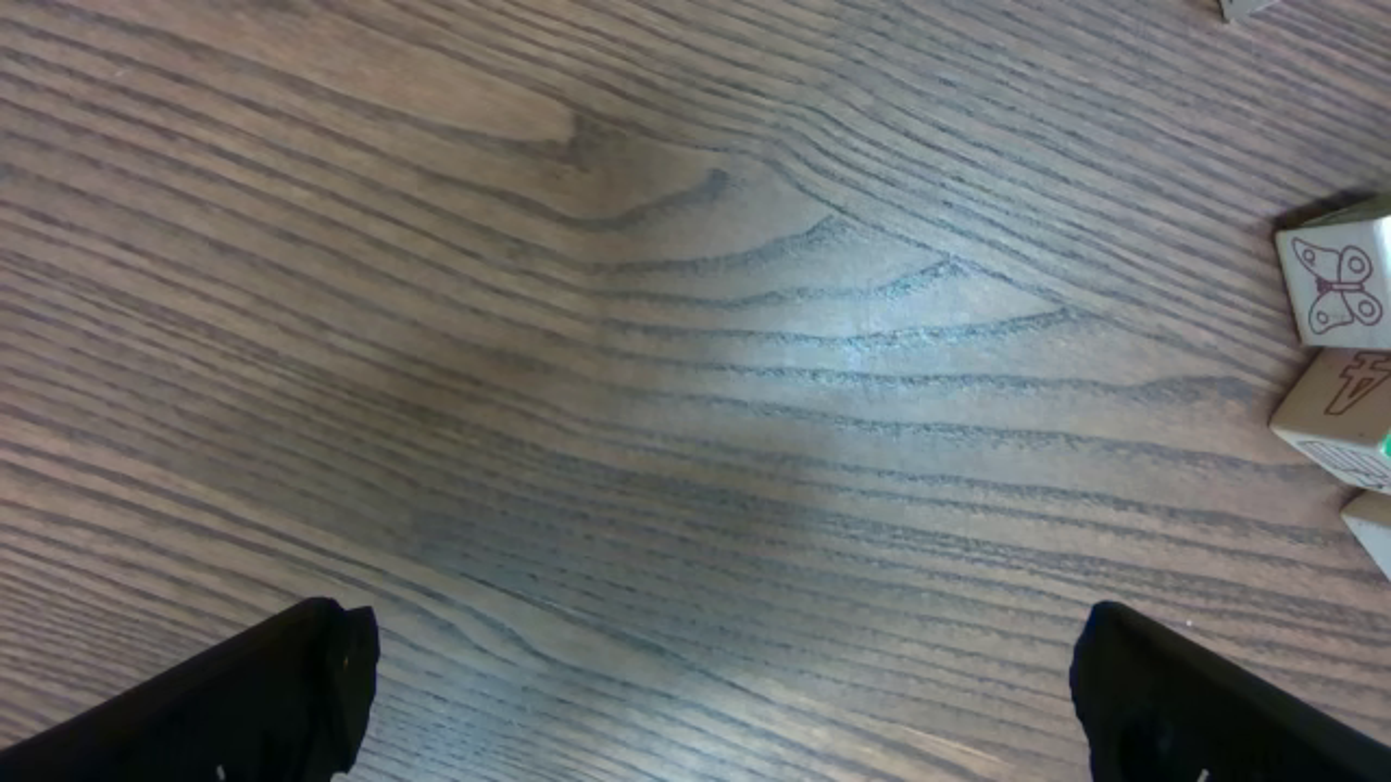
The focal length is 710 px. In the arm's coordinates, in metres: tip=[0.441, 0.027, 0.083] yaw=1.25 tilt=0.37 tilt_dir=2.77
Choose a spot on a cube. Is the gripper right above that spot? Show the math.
Cube: at (1335, 250)
Spot straight below the gripper: (686, 493)
Error right in the picture ≈ 0.150 m
Error up in the picture ≈ 0.063 m
Picture right, in the arm's axes = (cos(yaw), sin(yaw)) = (cos(1.25), sin(1.25)) = (0.315, 0.949)
Picture up, in the arm's axes = (-sin(yaw), cos(yaw)) = (-0.949, 0.315)
Move = error right · picture right + error up · picture up = 0.150 · (0.315, 0.949) + 0.063 · (-0.949, 0.315) = (-0.013, 0.162) m
New position = tip + move = (0.441, 0.027) + (-0.013, 0.162) = (0.428, 0.189) m
Distance to move = √((-0.013)² + 0.162²) = 0.163 m
Lined up (within 0.02 m)? 0.163 ≥ 0.02, so no
